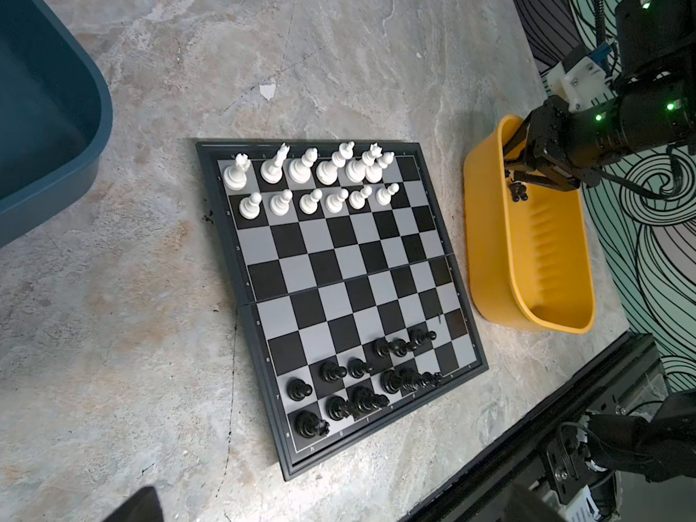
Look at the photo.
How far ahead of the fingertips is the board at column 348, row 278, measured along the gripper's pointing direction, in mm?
231mm
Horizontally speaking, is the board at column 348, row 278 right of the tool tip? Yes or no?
Yes
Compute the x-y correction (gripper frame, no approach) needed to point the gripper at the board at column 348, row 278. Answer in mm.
Right: 18mm / down: 42mm
